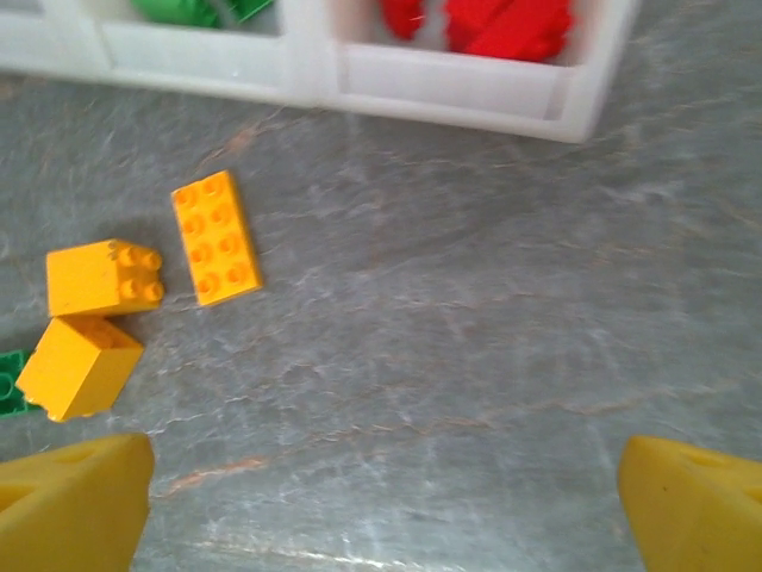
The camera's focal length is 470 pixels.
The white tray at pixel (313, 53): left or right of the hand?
left
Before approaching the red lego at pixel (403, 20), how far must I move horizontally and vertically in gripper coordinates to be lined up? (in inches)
right: 0.3 in and up: 3.5 in
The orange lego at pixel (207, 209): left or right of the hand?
left
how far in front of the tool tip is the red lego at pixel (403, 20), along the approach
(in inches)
7.3 in
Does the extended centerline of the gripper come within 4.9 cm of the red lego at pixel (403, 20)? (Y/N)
N
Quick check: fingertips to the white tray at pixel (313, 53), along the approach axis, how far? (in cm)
14.8 cm
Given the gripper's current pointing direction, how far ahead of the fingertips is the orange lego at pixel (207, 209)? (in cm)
16.2 cm
